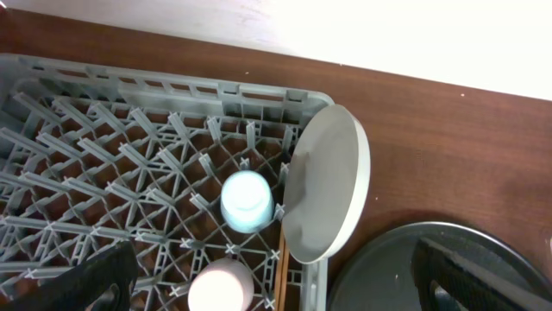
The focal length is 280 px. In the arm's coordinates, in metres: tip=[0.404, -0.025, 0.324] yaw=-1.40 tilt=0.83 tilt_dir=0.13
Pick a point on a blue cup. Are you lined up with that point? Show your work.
Blue cup: at (247, 200)
Spot straight below the gripper: (264, 263)
Gap right in the picture ≈ -0.023 m
Gap up in the picture ≈ 0.067 m
Picture right, in the arm's axes = (cos(yaw), sin(yaw)) = (cos(-1.40), sin(-1.40)) = (0.170, -0.985)
Picture up, in the arm's axes = (-sin(yaw), cos(yaw)) = (0.985, 0.170)
Move = gap right × picture right + gap up × picture up = -0.023 × (0.170, -0.985) + 0.067 × (0.985, 0.170) = (0.062, 0.034) m
Goal = tip + move = (0.404, -0.025) + (0.062, 0.034) = (0.466, 0.009) m
Length of the move = √(0.062² + 0.034²) = 0.071 m
Lined up (within 0.02 m)? 0.071 ≥ 0.02, so no
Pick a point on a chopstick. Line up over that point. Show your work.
Chopstick: at (282, 268)
Spot straight below the gripper: (264, 263)
Gap right in the picture ≈ 0.024 m
Gap up in the picture ≈ -0.005 m
Picture right, in the arm's axes = (cos(yaw), sin(yaw)) = (cos(-1.40), sin(-1.40)) = (0.170, -0.985)
Picture up, in the arm's axes = (-sin(yaw), cos(yaw)) = (0.985, 0.170)
Move = gap right × picture right + gap up × picture up = 0.024 × (0.170, -0.985) + (-0.005) × (0.985, 0.170) = (-0.001, -0.024) m
Goal = tip + move = (0.404, -0.025) + (-0.001, -0.024) = (0.403, -0.049) m
Length of the move = √((-0.001)² + (-0.024)²) = 0.024 m
Lined up already (within 0.02 m)? 0.024 ≥ 0.02, so no
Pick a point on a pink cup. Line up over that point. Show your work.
Pink cup: at (222, 285)
Spot straight below the gripper: (264, 263)
Gap right in the picture ≈ -0.046 m
Gap up in the picture ≈ -0.023 m
Picture right, in the arm's axes = (cos(yaw), sin(yaw)) = (cos(-1.40), sin(-1.40)) = (0.170, -0.985)
Picture up, in the arm's axes = (-sin(yaw), cos(yaw)) = (0.985, 0.170)
Move = gap right × picture right + gap up × picture up = -0.046 × (0.170, -0.985) + (-0.023) × (0.985, 0.170) = (-0.030, 0.041) m
Goal = tip + move = (0.404, -0.025) + (-0.030, 0.041) = (0.374, 0.016) m
Length of the move = √((-0.030)² + 0.041²) = 0.051 m
Lined up already (within 0.02 m)? 0.051 ≥ 0.02, so no
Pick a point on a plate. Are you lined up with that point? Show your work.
Plate: at (327, 194)
Spot straight below the gripper: (264, 263)
Gap right in the picture ≈ 0.070 m
Gap up in the picture ≈ 0.076 m
Picture right, in the arm's axes = (cos(yaw), sin(yaw)) = (cos(-1.40), sin(-1.40)) = (0.170, -0.985)
Picture up, in the arm's axes = (-sin(yaw), cos(yaw)) = (0.985, 0.170)
Move = gap right × picture right + gap up × picture up = 0.070 × (0.170, -0.985) + 0.076 × (0.985, 0.170) = (0.087, -0.056) m
Goal = tip + move = (0.404, -0.025) + (0.087, -0.056) = (0.491, -0.081) m
Length of the move = √(0.087² + (-0.056)²) = 0.103 m
Lined up (within 0.02 m)? 0.103 ≥ 0.02, so no
